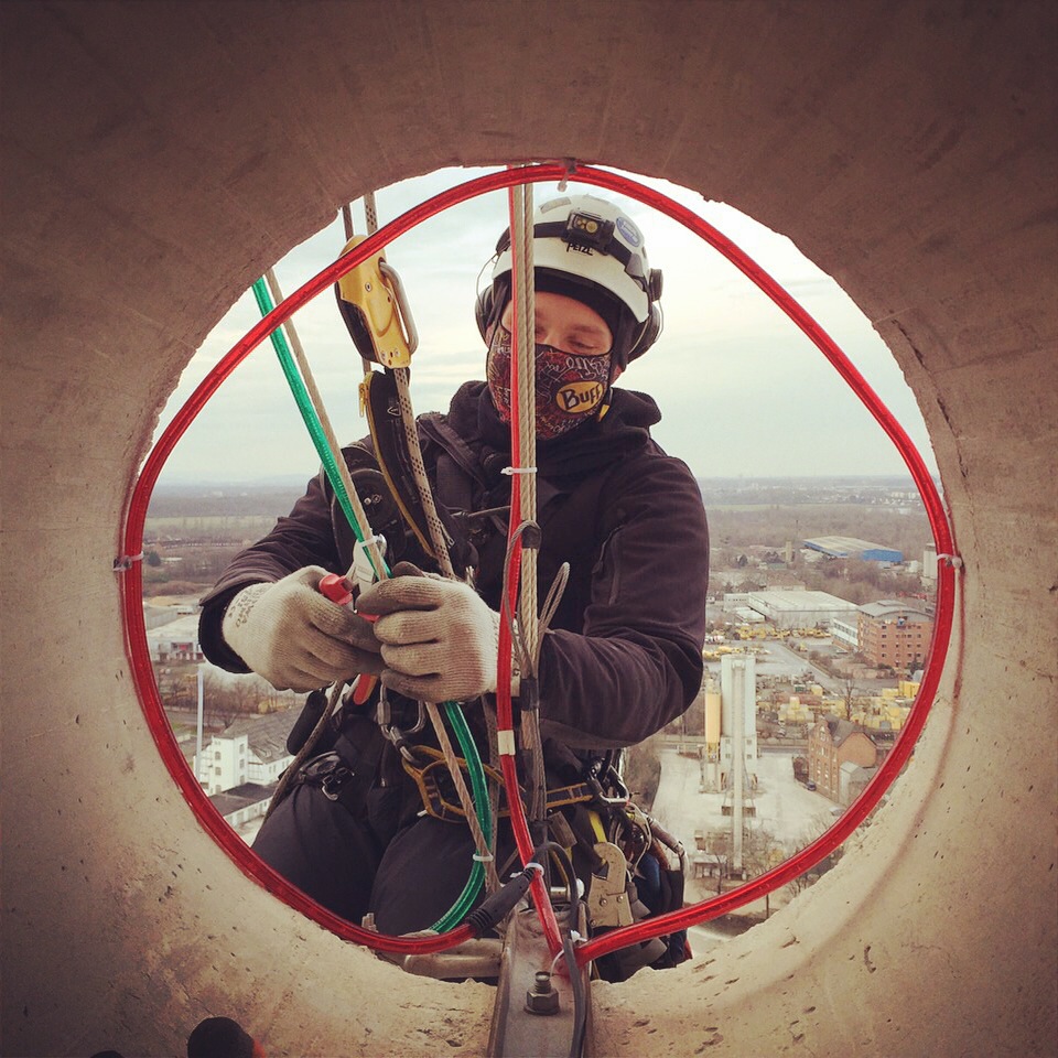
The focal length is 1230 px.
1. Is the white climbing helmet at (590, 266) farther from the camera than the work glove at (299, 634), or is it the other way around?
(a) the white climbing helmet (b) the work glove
a
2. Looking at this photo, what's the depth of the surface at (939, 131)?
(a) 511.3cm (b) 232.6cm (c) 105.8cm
c
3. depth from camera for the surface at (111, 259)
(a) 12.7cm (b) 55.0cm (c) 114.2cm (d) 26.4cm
c
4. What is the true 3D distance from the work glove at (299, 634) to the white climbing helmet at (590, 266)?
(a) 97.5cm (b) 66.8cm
b
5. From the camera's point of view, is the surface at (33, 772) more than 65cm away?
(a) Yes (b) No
a
